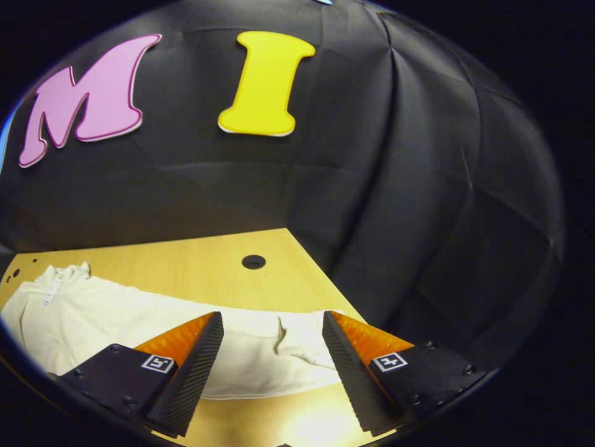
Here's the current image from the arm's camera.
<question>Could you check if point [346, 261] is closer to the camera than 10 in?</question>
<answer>No</answer>
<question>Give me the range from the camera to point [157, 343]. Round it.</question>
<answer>3 in from the camera.</answer>
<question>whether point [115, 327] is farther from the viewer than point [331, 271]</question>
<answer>No</answer>
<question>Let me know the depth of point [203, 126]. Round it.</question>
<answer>It's 12 in away.</answer>
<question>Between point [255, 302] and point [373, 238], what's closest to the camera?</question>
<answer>Looks like point [255, 302].</answer>
